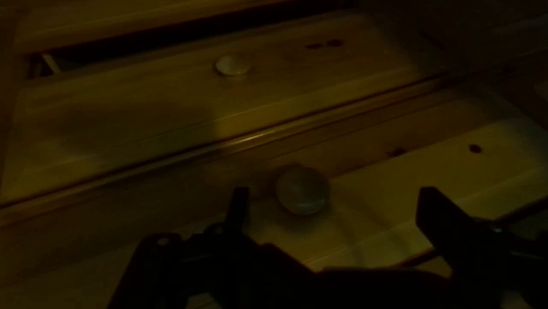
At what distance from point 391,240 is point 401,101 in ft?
0.609

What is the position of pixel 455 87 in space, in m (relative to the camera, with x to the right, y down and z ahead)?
(0.214, -0.082, 0.375)

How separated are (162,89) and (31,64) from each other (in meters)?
0.208

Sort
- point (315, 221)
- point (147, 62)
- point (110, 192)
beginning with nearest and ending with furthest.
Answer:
point (315, 221)
point (110, 192)
point (147, 62)

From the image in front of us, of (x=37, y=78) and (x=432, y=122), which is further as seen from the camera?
(x=37, y=78)

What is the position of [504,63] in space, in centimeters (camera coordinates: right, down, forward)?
(29.7, -12.1, 40.8)

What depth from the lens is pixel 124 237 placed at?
0.258m

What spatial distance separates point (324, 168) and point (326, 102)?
103mm

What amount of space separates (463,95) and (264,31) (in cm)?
28.2

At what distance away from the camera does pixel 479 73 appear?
395 millimetres

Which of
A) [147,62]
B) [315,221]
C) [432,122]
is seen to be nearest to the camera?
[315,221]

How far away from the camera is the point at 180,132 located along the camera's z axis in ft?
1.114

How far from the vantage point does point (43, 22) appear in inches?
17.81

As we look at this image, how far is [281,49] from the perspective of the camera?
0.437 metres

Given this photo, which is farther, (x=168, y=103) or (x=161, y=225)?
(x=168, y=103)

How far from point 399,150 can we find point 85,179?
12.06 inches

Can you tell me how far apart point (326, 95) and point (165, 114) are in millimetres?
188

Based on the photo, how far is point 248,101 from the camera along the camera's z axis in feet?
1.210

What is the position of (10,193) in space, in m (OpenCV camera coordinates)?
(-0.250, 0.035, 0.297)

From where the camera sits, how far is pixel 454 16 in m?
0.490

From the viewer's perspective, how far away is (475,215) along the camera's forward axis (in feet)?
0.826

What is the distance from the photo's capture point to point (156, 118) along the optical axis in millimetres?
356

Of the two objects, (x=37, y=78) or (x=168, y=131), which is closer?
(x=168, y=131)
